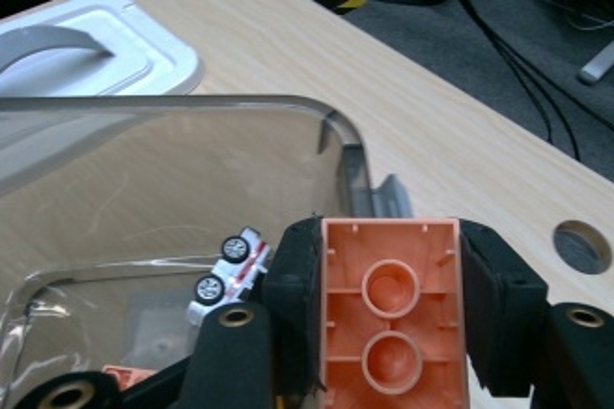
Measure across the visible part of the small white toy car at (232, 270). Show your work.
True size ≈ 6.1 cm
Edge pixels: (189, 320), (260, 238)
Apparent size = √((260 − 189)² + (320 − 238)²) = 108 px
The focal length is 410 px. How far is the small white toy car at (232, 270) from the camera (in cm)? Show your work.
Depth = focal length × true size ÷ apparent size = 410 × 6.1 ÷ 108 = 23.2 cm
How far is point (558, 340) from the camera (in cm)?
6.3
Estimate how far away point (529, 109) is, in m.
1.34
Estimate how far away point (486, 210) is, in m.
0.34
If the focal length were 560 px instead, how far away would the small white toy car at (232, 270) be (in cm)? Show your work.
Depth = focal length × true size ÷ apparent size = 560 × 6.1 ÷ 108 = 31.6 cm
